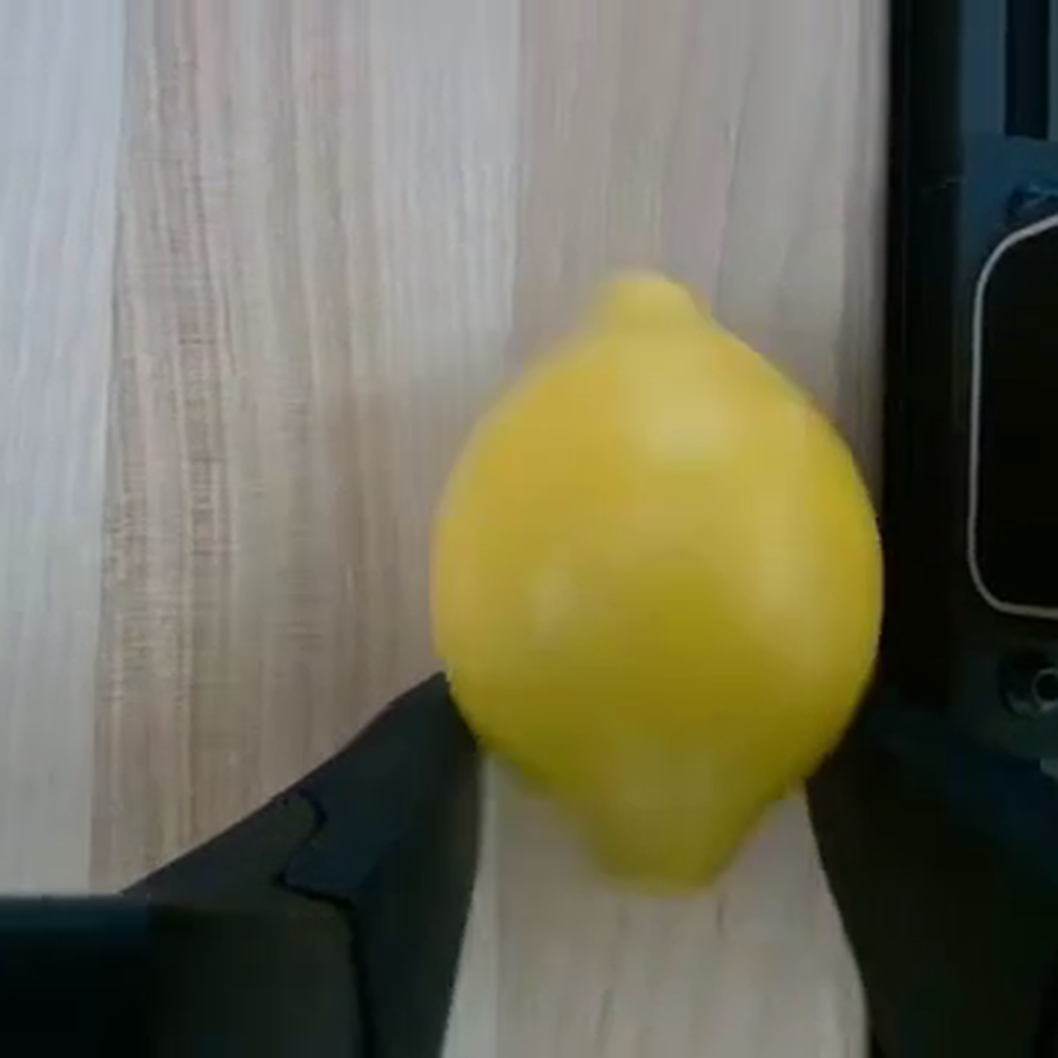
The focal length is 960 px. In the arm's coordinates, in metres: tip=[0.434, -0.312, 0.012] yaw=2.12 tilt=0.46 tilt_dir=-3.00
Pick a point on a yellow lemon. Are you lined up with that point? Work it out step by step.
Yellow lemon: at (659, 601)
Where the gripper would land: (620, 703)
Offset right in the image ~ -0.004 m
Offset up in the image ~ 0.011 m
Image right, in the arm's axes = (cos(yaw), sin(yaw)) = (cos(2.12), sin(2.12)) = (-0.522, 0.853)
Image up, in the arm's axes = (-sin(yaw), cos(yaw)) = (-0.853, -0.522)
Move = offset right * image right + offset up * image up = -0.004 * (-0.522, 0.853) + 0.011 * (-0.853, -0.522) = (-0.007, -0.009) m
Goal = tip + move = (0.434, -0.312) + (-0.007, -0.009) = (0.427, -0.321) m
Distance to move = sqrt((-0.007)**2 + (-0.009)**2) = 0.011 m
Lined up (within 0.02 m)? 0.011 < 0.02, so yes
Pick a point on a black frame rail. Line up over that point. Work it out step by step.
Black frame rail: at (965, 354)
Where the gripper would land: (620, 703)
Offset right in the image ~ 0.040 m
Offset up in the image ~ 0.041 m
Image right, in the arm's axes = (cos(yaw), sin(yaw)) = (cos(2.12), sin(2.12)) = (-0.522, 0.853)
Image up, in the arm's axes = (-sin(yaw), cos(yaw)) = (-0.853, -0.522)
Move = offset right * image right + offset up * image up = 0.040 * (-0.522, 0.853) + 0.041 * (-0.853, -0.522) = (-0.056, 0.013) m
Goal = tip + move = (0.434, -0.312) + (-0.056, 0.013) = (0.378, -0.299) m
Distance to move = sqrt((-0.056)**2 + 0.013**2) = 0.057 m
Lined up before the move (within 0.02 m)? 0.057 >= 0.02, so no
